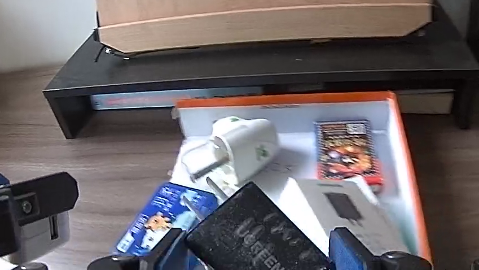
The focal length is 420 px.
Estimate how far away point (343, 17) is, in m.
0.42
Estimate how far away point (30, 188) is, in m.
0.16
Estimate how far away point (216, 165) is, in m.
0.38
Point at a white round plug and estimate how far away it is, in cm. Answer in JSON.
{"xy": [245, 151], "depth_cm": 37.6}
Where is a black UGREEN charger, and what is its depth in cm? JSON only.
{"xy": [259, 252], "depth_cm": 13.1}
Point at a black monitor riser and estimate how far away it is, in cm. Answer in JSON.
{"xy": [265, 74], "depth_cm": 41.0}
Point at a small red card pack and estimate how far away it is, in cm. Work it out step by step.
Pixel: (347, 151)
Edges: (317, 156), (374, 154)
Span in pixels = √((374 - 317)² + (156 - 154)²) = 57 px
True span ≈ 5.4 cm
Distance from the camera = focal length × true span / span in pixels = 420 × 5.4 / 57 = 39.8 cm
